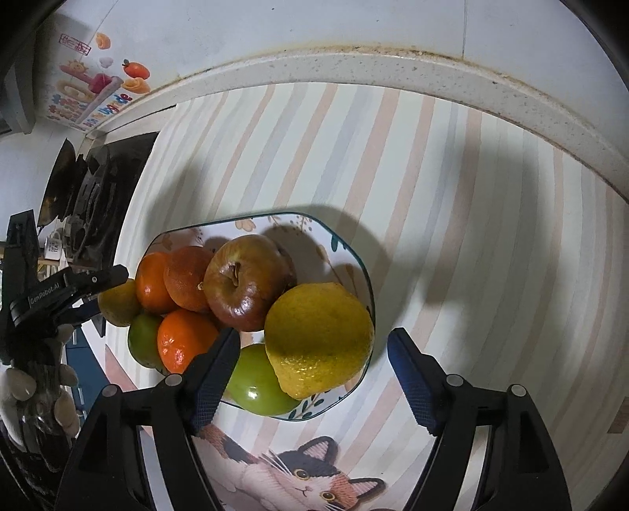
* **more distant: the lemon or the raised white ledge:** The raised white ledge
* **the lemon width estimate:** 5.6cm
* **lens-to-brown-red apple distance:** 13.6cm
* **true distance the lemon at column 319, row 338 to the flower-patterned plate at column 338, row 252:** 6.5cm
